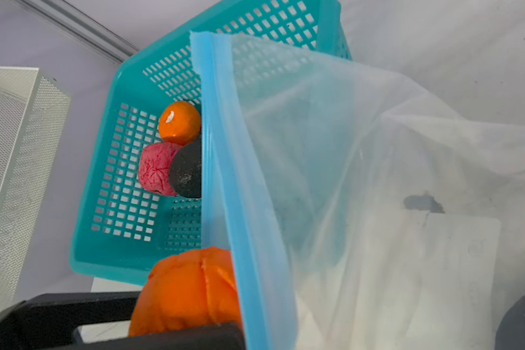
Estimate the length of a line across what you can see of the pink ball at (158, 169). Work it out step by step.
Actual size: about 6.2 cm
Endpoints: (156, 193), (161, 142)
Apparent size = sqrt((161 - 156)^2 + (193 - 142)^2) = 51 px
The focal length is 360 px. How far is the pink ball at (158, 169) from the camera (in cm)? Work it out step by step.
Depth = focal length * actual size / apparent size = 360 * 6.2 / 51 = 43.8 cm
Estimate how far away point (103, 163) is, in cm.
47.7
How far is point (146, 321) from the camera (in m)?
0.121
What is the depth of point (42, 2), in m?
0.595
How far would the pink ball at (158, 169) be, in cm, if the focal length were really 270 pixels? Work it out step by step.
Depth = focal length * actual size / apparent size = 270 * 6.2 / 51 = 32.8 cm
